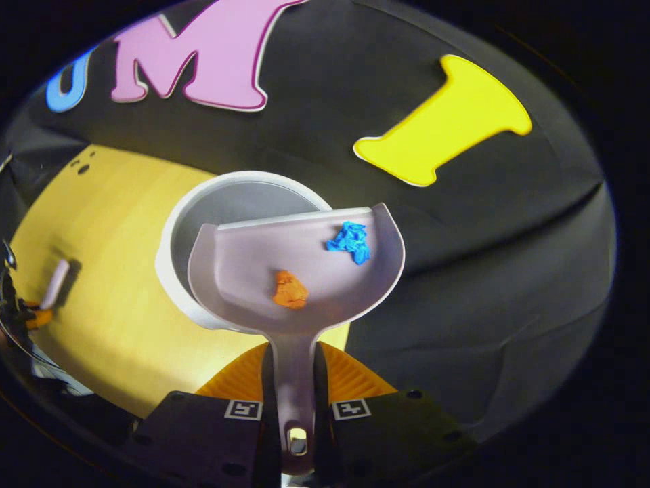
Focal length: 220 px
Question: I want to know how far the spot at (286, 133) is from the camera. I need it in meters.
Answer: 0.310 meters, roughly.

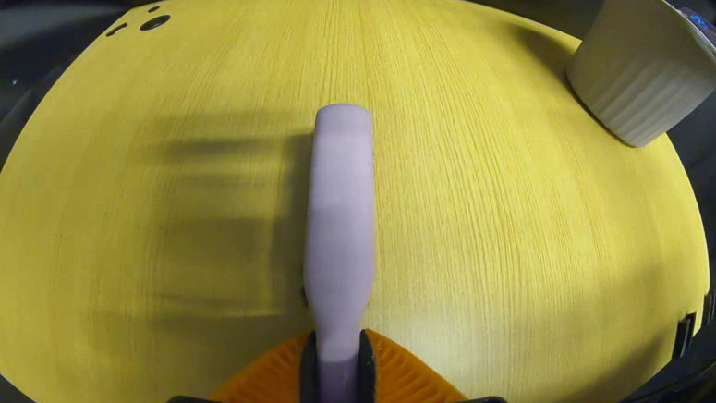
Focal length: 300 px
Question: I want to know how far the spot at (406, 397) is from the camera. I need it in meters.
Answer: 0.080 meters, roughly.

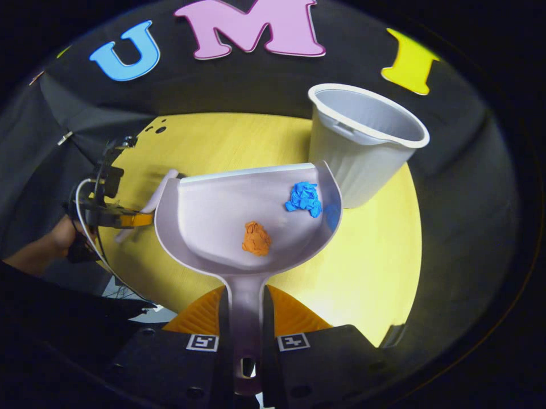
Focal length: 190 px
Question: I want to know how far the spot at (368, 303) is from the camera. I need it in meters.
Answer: 0.288 meters, roughly.

